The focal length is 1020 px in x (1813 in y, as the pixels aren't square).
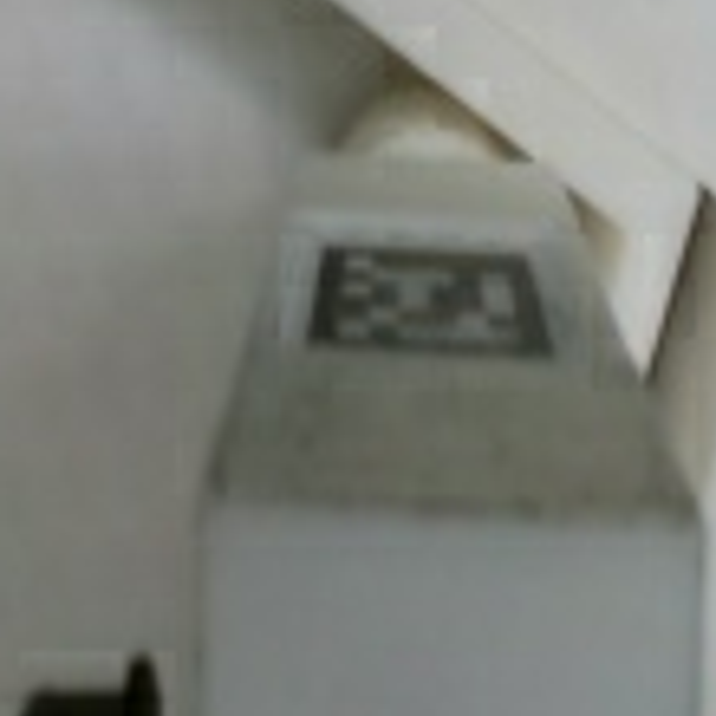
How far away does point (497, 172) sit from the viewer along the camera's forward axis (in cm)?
11.8

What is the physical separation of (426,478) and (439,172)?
2.24 inches

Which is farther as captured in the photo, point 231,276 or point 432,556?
point 231,276

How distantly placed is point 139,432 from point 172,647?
0.75 inches

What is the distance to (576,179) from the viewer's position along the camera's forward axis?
4.74 inches

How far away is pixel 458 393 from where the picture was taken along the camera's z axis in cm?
7.4

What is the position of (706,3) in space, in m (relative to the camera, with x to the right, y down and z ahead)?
(0.040, -0.023, 0.116)

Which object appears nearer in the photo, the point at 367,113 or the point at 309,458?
the point at 309,458

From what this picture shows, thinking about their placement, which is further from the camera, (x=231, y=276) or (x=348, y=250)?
(x=231, y=276)

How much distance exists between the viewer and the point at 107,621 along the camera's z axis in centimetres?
15.6

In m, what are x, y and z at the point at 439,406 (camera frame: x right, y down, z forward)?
(0.006, 0.002, 0.072)

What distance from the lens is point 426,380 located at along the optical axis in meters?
0.076

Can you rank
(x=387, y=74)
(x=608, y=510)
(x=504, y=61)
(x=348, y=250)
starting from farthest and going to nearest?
(x=387, y=74) > (x=504, y=61) > (x=348, y=250) > (x=608, y=510)

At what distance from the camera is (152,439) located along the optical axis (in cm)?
15.1

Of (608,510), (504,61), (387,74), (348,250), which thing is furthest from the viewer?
(387,74)

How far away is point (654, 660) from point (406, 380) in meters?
0.022

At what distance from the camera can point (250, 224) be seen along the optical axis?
5.75 inches

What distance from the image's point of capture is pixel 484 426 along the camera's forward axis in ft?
0.230

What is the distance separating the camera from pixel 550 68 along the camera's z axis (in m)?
0.118

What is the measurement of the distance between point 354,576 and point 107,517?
3.89 inches

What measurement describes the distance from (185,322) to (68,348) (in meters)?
0.017

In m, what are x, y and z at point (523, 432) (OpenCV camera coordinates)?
(0.011, 0.003, 0.069)
